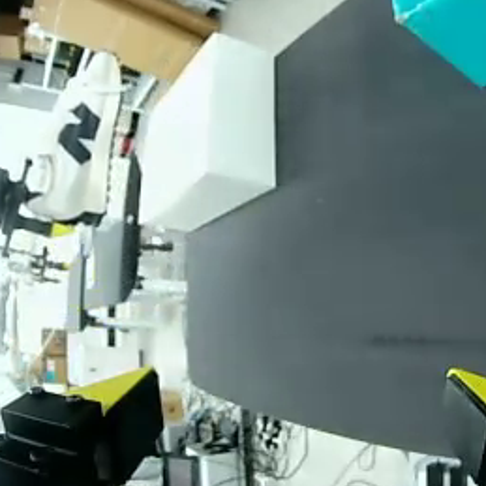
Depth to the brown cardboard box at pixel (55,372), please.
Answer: approx. 127.9 inches
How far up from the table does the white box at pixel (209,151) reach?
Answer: approx. 5.6 inches
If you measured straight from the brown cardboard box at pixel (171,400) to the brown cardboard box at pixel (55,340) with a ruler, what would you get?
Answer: approx. 66.3 inches
